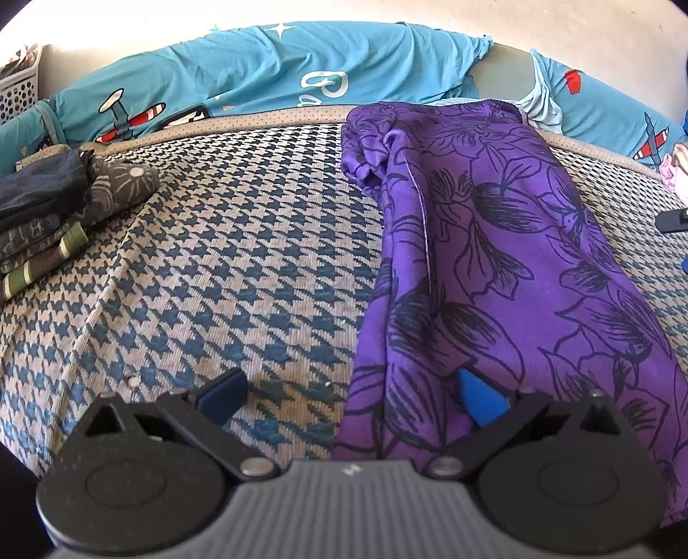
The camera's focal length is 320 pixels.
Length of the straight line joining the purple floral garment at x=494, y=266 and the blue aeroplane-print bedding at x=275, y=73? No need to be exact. 43 centimeters.
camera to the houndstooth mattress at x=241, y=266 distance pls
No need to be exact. 21 centimeters.
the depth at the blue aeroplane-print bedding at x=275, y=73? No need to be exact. 39 centimeters.
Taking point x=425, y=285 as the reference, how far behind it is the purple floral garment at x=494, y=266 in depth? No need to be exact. 4 centimeters.
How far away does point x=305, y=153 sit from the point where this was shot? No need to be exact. 34 centimeters.
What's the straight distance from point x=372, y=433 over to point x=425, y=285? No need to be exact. 8 centimeters.
